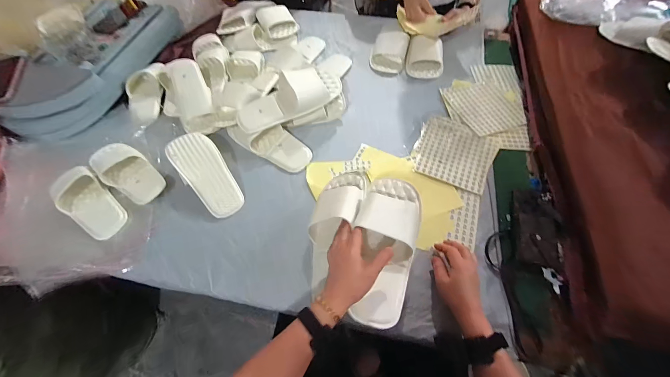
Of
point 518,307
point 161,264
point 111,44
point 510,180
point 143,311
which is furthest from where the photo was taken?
point 143,311

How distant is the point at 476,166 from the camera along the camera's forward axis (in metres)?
0.668

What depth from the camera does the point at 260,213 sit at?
24.34 inches

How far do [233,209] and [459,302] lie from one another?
470 millimetres

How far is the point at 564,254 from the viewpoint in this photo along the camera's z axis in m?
0.531

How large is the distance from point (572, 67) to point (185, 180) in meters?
0.937

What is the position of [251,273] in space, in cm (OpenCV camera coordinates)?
(-16.5, 16.7, 56.2)

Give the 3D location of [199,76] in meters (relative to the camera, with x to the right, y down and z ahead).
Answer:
(-0.369, -0.305, 0.779)

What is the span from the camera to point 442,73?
2.707ft

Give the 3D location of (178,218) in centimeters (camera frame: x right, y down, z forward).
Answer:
(-33.2, 6.4, 60.4)

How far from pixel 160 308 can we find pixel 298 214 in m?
0.886

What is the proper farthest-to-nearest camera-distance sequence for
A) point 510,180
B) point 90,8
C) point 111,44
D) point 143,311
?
point 143,311, point 90,8, point 111,44, point 510,180

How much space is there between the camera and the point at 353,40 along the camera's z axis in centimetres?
90.8

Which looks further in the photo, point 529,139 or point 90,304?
point 90,304

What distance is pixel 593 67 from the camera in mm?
679

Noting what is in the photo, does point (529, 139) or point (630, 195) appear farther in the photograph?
point (529, 139)

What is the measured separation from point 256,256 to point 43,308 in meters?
0.626

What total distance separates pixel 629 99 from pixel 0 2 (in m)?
1.682

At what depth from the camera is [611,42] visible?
716mm

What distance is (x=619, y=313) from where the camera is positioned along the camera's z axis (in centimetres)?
43.3

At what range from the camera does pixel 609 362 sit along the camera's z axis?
0.834 m

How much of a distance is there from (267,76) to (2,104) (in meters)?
0.612

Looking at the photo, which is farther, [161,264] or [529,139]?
[529,139]
